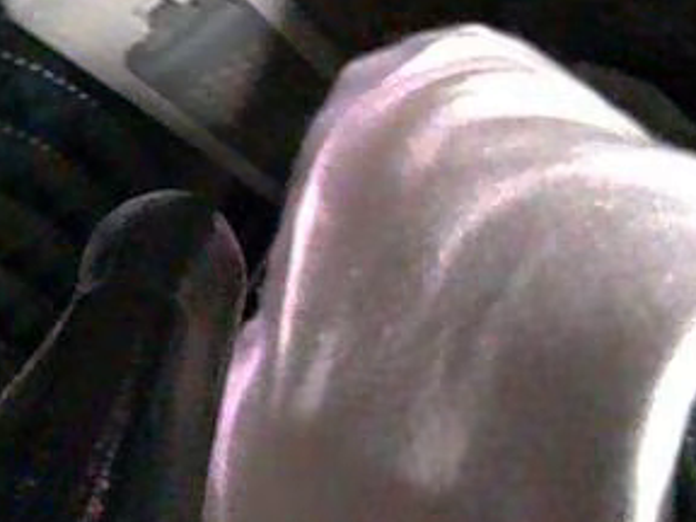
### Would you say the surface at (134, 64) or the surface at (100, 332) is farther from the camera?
Probably the surface at (134, 64).

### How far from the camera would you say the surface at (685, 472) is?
Roughly 66 mm from the viewpoint.

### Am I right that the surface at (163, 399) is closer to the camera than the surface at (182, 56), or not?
Yep

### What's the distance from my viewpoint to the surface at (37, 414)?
Roughly 68 mm.

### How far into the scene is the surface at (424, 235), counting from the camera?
I'd say 86 mm.

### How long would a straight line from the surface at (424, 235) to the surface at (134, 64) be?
Close to 467 mm.

